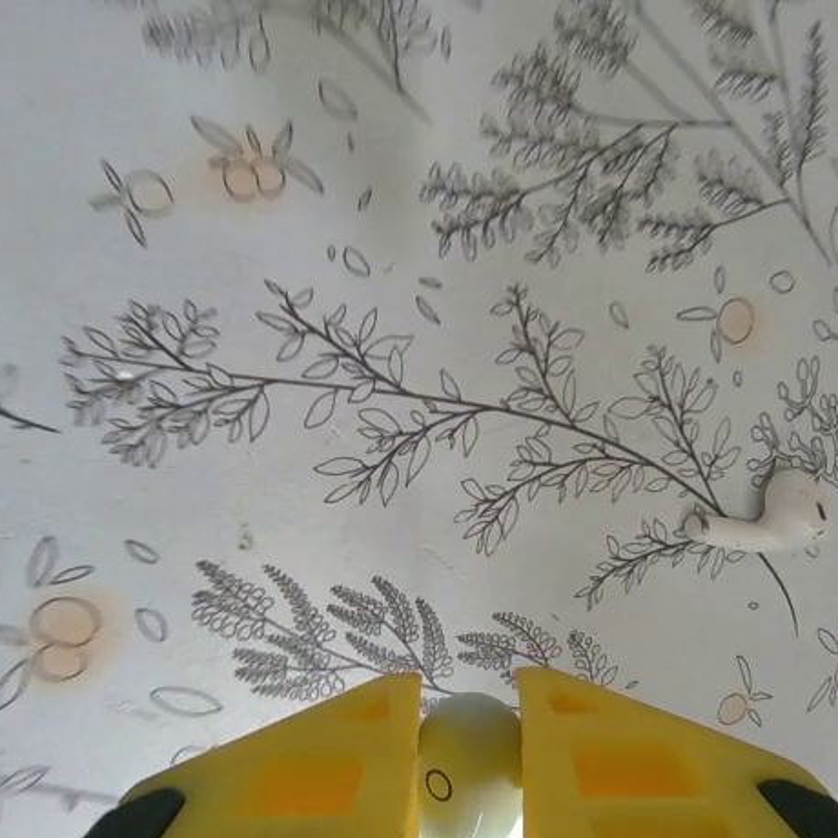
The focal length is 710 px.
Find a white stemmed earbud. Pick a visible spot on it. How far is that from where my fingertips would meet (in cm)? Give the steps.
Where the fingertips would meet: pixel (467, 707), depth ~ 9.3 cm
White stemmed earbud: pixel (791, 523), depth ~ 14.8 cm
Ahead = object depth - fingertip depth = 14.8 - 9.3 = 5.5 cm
Right of the fingertips ~ 6.8 cm
Down from the fingertips ~ -1.7 cm
Distance = sqrt(ahead**2 + right**2 + down**2) = sqrt(5.5**2 + 6.8**2 + (-1.7)**2) = 8.9 cm
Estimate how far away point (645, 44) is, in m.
0.123
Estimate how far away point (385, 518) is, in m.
0.123
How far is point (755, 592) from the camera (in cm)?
16.0
